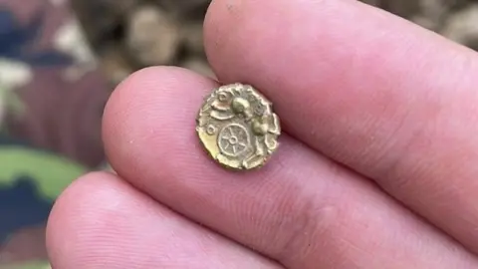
How far is the gold coin at 238,127 from me, looking through this camera, in mm? Tell me briefly.
Answer:
Somewhere near 161 millimeters.
What's the depth of the point at 418,200 in this frame, in mm? Tell me briefly.
Answer:
Estimated at 166 millimeters.
So how far is the gold coin at 238,127 from the point at 377,86, in mm? Tell me briefly.
Answer:
~18 millimeters
How far does the point at 387,41 lie from the point of view of this shot, in mm? Tell me briefly.
Answer:
Maybe 159 millimeters.
